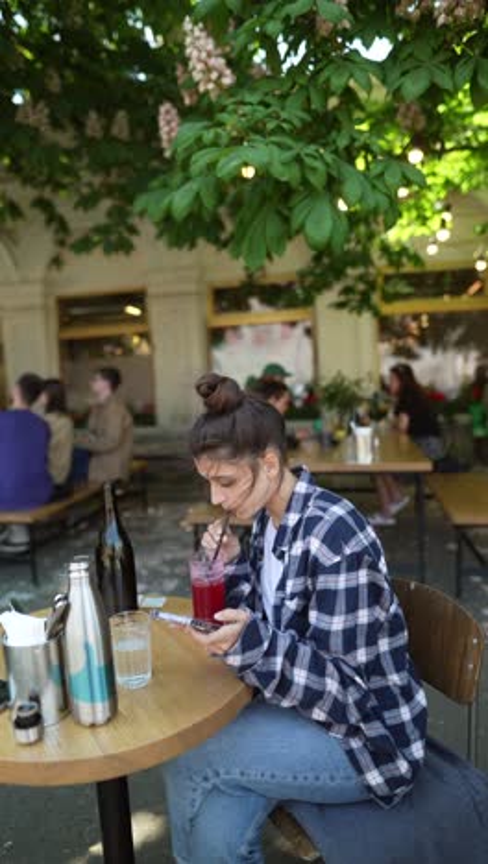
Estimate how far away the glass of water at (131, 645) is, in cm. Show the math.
Edge pixels: (129, 611), (136, 689)
Real size ≈ 18.0 cm
Size in pixels = √((136 - 129)² + (689 - 611)²) = 78 px
Focal length ≈ 700 px
Distance = focal length × real size / size in pixels = 700 × 18.0 / 78 = 161.5 cm
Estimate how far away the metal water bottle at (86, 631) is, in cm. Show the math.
Edge pixels: (77, 557), (94, 726)
Real size ≈ 34.3 cm
Size in pixels = √((94 - 77)² + (726 - 557)²) = 170 px
Distance = focal length × real size / size in pixels = 700 × 34.3 / 170 = 141.2 cm
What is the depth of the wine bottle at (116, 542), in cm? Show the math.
Edge pixels: (106, 483), (120, 612)
Real size ≈ 36.0 cm
Size in pixels = √((120 - 106)² + (612 - 483)²) = 130 px
Distance = focal length × real size / size in pixels = 700 × 36.0 / 130 = 193.8 cm
